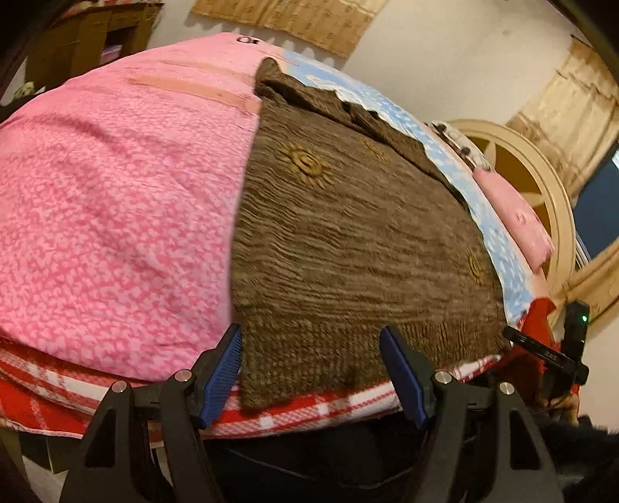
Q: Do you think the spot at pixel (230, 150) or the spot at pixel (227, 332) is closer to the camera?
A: spot at pixel (227, 332)
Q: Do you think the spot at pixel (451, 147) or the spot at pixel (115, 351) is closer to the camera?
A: spot at pixel (115, 351)
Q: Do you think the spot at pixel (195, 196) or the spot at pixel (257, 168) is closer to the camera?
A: spot at pixel (195, 196)
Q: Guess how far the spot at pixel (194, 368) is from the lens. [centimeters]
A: 7.5
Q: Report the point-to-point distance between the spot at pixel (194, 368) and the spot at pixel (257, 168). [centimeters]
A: 13.6
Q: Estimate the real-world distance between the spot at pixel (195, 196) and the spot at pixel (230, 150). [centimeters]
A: 5.6
